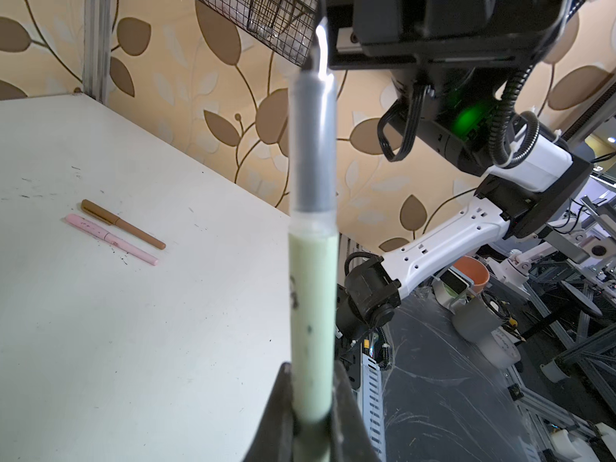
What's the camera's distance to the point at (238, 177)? 74.0 centimeters
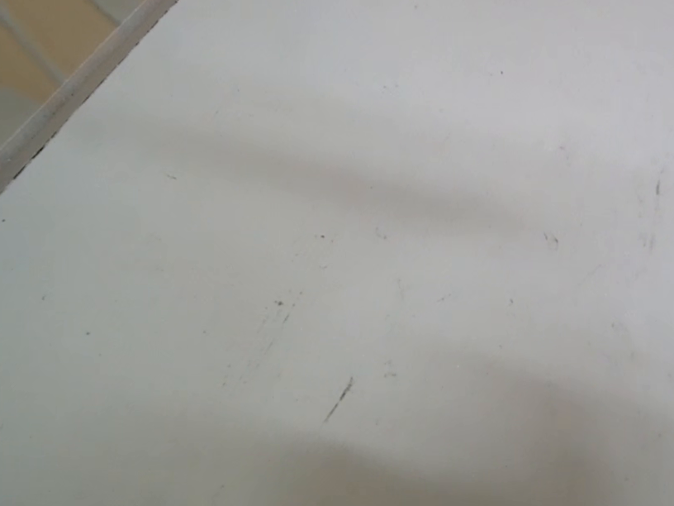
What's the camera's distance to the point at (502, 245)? 17.7 centimeters
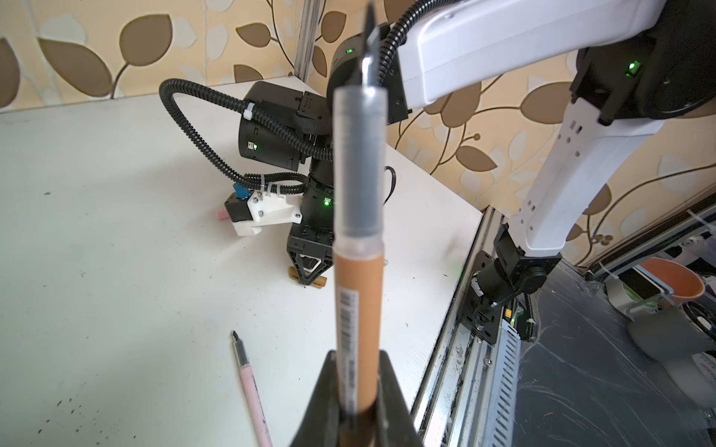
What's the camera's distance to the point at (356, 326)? 5.9 centimeters
